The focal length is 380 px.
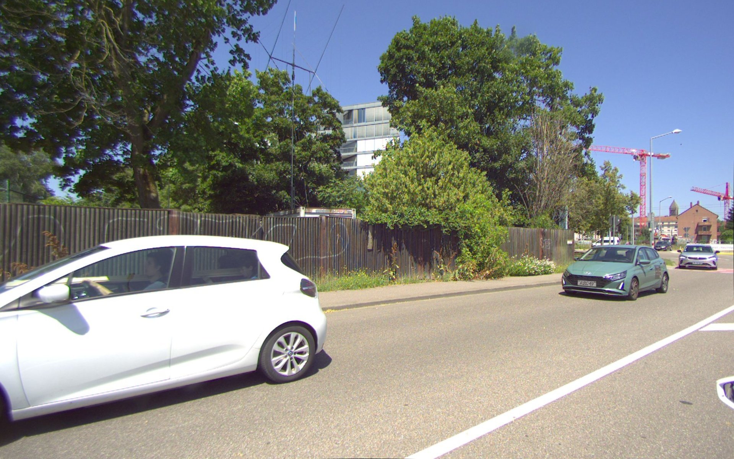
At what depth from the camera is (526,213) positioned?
23.7m

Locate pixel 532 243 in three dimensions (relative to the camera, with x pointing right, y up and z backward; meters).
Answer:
(7.79, -0.50, -18.03)

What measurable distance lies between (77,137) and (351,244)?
11.5 m

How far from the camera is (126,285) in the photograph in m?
3.31

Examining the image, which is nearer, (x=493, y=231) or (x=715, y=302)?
(x=715, y=302)

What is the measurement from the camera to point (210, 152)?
27.1m

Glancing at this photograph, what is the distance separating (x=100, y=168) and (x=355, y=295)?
630 inches

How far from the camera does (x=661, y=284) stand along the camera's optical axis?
1200 centimetres

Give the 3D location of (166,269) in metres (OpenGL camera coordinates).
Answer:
(-1.90, -0.33, -3.52)

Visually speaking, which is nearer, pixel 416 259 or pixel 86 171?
pixel 416 259

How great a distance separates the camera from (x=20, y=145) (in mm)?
13260

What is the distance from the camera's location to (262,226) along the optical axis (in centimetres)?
996

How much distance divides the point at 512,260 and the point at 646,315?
8173 mm

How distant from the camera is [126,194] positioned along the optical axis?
1983 centimetres

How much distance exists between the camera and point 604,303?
8978mm

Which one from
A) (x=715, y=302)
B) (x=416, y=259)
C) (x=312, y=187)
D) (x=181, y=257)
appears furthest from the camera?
(x=312, y=187)

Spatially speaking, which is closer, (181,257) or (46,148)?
(181,257)

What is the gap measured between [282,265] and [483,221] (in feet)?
38.1

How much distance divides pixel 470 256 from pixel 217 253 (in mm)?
11975

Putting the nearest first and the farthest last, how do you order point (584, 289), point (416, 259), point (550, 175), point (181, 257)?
point (181, 257)
point (584, 289)
point (416, 259)
point (550, 175)

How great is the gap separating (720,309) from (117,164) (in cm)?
2317

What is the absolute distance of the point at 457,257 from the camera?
14683mm

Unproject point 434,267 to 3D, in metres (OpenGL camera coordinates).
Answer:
(2.36, -1.23, -13.75)
